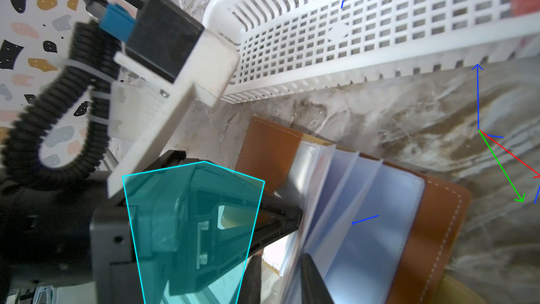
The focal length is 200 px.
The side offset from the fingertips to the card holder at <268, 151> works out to 0.9 cm to the left.
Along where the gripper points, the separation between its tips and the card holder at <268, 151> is 9.2 cm.
